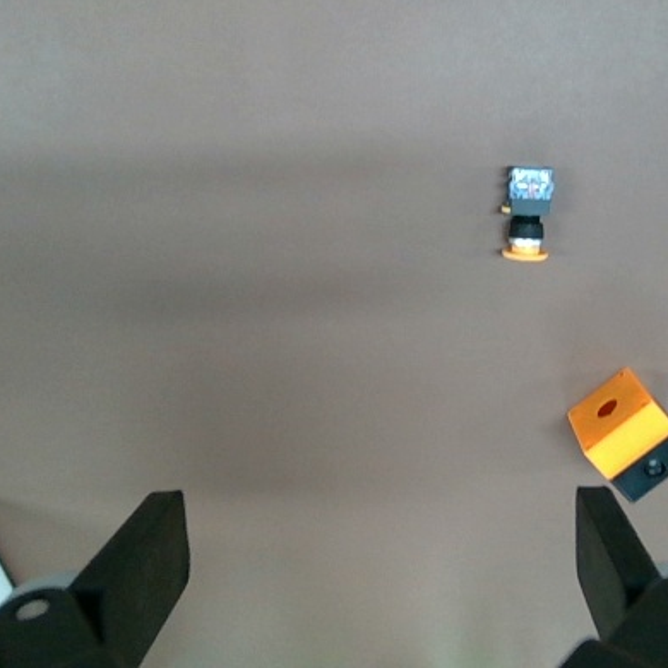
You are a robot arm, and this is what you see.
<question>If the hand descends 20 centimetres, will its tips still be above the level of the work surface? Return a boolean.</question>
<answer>true</answer>
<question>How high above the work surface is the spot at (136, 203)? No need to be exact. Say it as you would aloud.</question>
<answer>zero centimetres</answer>
